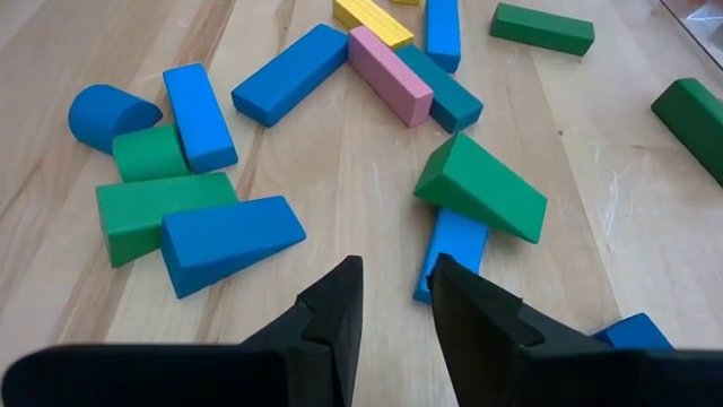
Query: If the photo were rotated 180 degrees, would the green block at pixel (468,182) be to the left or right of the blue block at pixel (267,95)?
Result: left
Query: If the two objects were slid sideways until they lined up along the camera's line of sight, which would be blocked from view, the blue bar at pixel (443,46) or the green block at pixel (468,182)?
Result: the blue bar
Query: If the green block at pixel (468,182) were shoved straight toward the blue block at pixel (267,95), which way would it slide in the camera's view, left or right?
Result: left
